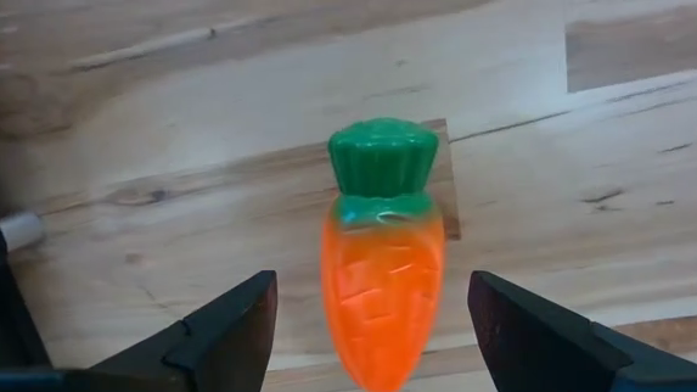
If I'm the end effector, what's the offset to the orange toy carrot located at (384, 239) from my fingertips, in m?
Right: 0.002m, then up: 0.009m, then forward: 0.017m
